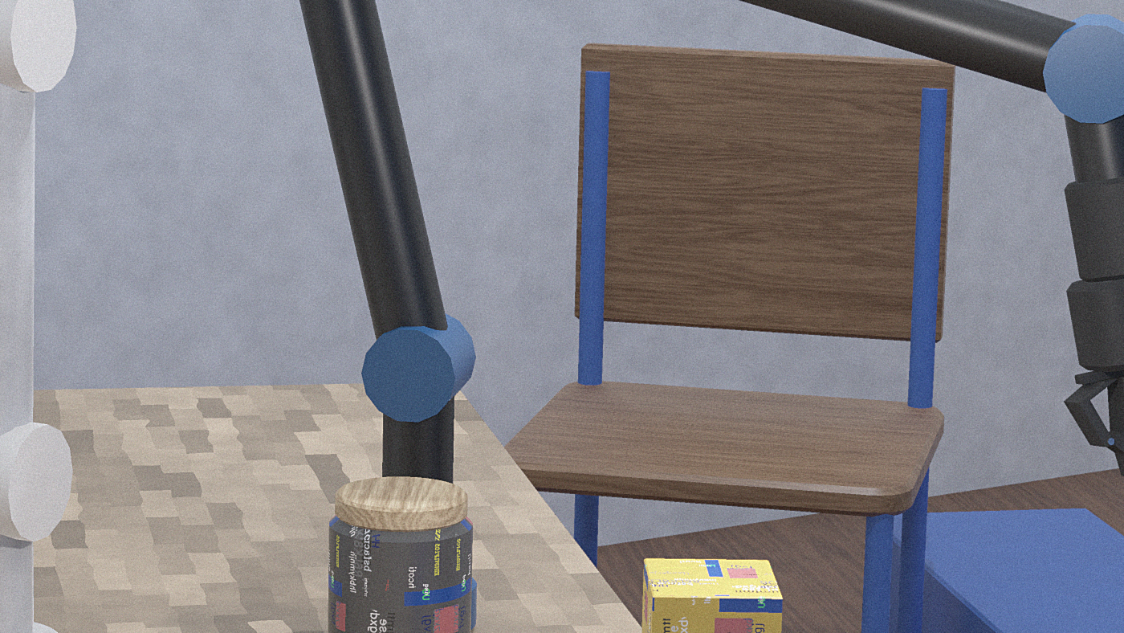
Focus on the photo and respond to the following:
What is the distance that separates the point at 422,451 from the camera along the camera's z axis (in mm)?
2168

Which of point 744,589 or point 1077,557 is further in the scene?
point 1077,557

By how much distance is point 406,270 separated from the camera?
2.148 meters

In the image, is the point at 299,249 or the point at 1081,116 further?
the point at 299,249

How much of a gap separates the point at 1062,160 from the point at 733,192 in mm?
1601

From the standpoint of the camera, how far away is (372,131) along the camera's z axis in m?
2.133

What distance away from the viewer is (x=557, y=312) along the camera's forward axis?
4.697m

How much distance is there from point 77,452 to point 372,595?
2.456 ft

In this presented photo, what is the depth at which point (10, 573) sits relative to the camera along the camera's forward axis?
2.020 metres

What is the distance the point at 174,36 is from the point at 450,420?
219.5cm

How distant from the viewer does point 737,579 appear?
164.6 cm

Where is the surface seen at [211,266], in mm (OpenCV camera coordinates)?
(-468, -67, 4376)

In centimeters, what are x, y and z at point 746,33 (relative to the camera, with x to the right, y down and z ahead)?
(27.0, -41.4, 479.1)

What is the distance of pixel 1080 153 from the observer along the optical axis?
6.817ft

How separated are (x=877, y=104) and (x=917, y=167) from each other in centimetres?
8.3

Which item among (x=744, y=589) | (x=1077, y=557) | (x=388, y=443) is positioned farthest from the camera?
(x=1077, y=557)

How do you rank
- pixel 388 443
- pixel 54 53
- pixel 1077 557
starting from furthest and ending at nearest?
pixel 1077 557 → pixel 388 443 → pixel 54 53

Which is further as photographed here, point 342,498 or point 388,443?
point 388,443

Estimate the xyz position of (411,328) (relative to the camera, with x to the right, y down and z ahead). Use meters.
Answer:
(-0.099, 0.008, 2.147)

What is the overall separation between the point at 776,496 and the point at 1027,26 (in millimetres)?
1320

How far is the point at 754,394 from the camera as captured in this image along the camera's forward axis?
12.236 feet

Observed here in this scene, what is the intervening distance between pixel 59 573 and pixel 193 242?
2053mm

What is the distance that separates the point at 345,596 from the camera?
1994 mm
